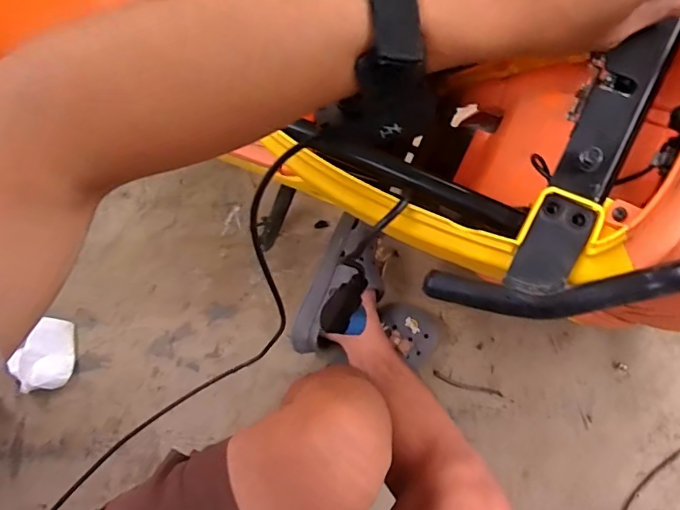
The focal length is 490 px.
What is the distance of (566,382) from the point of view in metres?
0.777

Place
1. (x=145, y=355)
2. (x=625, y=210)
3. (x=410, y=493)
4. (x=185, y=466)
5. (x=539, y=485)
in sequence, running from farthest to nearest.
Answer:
(x=145, y=355), (x=539, y=485), (x=410, y=493), (x=185, y=466), (x=625, y=210)

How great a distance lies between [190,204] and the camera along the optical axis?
92.3 centimetres

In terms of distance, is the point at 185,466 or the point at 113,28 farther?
the point at 185,466

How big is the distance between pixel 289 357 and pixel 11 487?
448mm

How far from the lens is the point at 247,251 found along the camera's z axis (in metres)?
0.895

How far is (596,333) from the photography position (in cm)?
77.9

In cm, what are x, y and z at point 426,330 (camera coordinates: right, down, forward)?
(13.9, 12.1, 77.7)

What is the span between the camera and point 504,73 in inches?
23.70

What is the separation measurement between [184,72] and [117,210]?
2.465 feet

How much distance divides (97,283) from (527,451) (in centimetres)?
76.4

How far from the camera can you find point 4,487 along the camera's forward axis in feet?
2.483

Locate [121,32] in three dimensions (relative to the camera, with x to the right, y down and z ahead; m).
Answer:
(-0.091, -0.093, 0.209)

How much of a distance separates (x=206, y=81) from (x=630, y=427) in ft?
2.681

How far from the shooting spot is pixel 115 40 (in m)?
0.209

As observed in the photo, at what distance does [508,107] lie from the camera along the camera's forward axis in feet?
1.990

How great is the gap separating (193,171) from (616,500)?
0.904 metres

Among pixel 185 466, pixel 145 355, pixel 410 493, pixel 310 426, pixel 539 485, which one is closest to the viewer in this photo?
pixel 310 426

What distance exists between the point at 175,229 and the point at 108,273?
0.134 meters

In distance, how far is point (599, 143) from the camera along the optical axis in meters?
0.298

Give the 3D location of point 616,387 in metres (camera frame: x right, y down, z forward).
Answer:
(0.448, 0.214, 0.765)

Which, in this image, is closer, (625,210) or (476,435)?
(625,210)

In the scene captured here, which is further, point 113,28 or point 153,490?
point 153,490
